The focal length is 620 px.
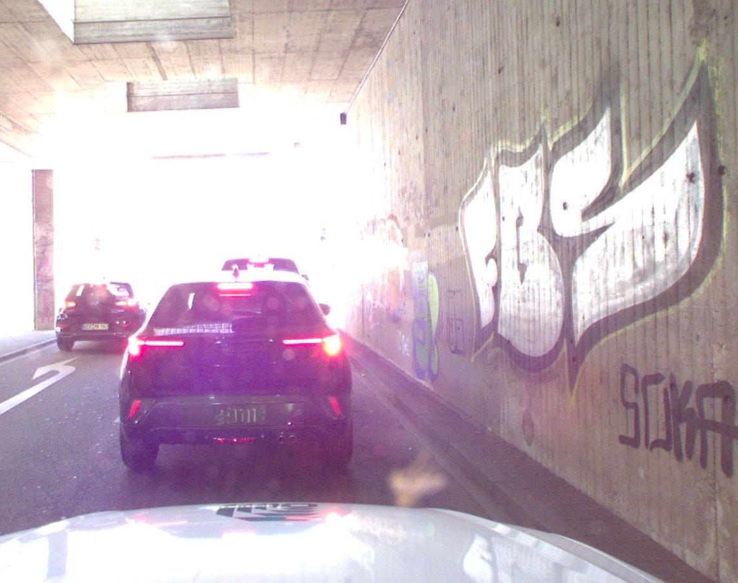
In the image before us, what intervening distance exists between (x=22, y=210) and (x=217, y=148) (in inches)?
1400

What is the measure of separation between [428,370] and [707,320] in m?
4.75

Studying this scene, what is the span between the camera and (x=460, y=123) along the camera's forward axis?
6322 millimetres

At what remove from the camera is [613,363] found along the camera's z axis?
3925 mm

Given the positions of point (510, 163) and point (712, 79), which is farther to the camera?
point (510, 163)

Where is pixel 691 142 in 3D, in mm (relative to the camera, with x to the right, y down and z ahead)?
(1458, -696, 3192)

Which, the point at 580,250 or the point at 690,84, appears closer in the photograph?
the point at 690,84

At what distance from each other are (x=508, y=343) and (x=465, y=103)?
2368 mm

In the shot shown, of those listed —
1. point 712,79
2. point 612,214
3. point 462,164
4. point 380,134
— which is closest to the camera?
point 712,79

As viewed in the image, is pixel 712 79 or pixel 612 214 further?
pixel 612 214

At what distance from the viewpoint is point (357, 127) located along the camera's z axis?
12132mm

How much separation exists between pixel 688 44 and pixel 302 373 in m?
2.98

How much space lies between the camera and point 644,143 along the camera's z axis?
11.6 feet

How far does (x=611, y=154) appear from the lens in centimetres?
382

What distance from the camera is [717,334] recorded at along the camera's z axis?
10.1 feet

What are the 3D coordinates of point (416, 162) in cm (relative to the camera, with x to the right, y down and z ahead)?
(53, -161, 796)

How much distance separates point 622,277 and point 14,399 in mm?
6545

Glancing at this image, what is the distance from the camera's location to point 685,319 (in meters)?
3.29

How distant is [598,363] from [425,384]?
12.9 ft

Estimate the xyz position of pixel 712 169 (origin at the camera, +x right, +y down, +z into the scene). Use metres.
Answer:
(1.49, -0.55, 3.08)

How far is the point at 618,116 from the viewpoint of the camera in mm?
3735

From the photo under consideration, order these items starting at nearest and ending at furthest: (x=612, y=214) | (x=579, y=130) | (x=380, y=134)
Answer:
(x=612, y=214)
(x=579, y=130)
(x=380, y=134)

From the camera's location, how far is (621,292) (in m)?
3.80
